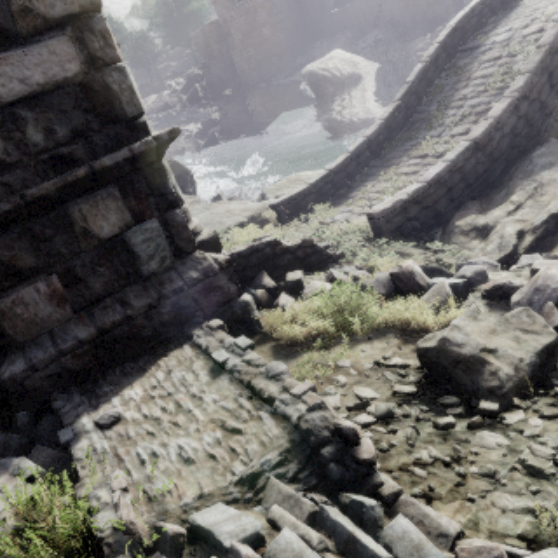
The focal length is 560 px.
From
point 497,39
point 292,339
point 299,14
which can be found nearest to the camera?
point 292,339

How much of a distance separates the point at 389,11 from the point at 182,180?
27216 millimetres

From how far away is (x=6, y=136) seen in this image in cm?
561

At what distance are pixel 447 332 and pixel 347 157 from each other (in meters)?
10.1

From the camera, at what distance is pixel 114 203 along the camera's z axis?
20.7ft

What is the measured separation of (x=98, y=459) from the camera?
4704 millimetres

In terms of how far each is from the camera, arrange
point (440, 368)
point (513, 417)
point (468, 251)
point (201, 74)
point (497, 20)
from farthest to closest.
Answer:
point (201, 74) → point (497, 20) → point (468, 251) → point (440, 368) → point (513, 417)

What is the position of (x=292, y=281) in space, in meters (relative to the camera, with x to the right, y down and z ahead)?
(0.14, 0.01, 8.27)

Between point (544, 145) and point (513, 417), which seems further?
point (544, 145)

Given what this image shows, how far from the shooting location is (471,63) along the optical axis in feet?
51.1

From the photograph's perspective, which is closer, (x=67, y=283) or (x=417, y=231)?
(x=67, y=283)

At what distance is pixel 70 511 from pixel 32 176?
3.62 m

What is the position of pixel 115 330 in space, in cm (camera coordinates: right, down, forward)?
(-194, 60, 645)

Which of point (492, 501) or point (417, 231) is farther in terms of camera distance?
point (417, 231)

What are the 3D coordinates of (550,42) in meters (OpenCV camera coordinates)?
(5.67, -5.11, 12.68)

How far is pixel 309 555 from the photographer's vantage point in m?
3.59

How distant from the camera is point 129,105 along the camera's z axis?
6.19 meters

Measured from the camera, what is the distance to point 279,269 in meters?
8.90

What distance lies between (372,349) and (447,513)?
2461 millimetres

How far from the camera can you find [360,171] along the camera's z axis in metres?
15.4

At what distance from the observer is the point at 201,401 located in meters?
5.38

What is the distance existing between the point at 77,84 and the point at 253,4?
154 ft

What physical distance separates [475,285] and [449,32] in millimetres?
10872
